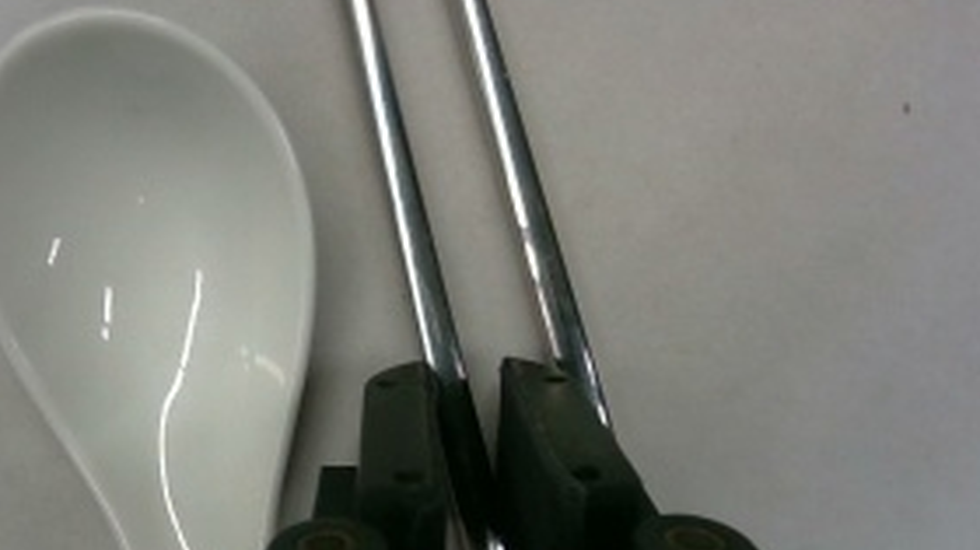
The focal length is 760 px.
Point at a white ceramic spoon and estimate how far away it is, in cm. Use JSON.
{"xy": [131, 204], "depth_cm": 10.0}
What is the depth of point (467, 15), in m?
0.11
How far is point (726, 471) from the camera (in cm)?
11.4
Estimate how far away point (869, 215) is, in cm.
11.5
